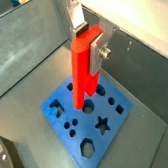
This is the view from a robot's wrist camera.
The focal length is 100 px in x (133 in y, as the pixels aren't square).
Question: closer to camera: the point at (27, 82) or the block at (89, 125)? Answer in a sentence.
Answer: The block at (89, 125) is closest.

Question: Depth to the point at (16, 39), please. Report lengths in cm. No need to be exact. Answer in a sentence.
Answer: I'd say 43 centimeters.

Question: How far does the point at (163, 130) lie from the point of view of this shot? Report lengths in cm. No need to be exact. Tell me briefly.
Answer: Maybe 35 centimeters.

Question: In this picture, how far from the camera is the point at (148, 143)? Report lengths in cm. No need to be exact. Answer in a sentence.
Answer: The depth is 34 centimeters.

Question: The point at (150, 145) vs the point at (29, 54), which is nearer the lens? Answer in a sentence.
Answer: The point at (150, 145) is in front.

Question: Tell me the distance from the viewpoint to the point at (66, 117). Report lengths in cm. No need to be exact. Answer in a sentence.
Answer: I'd estimate 34 centimeters.

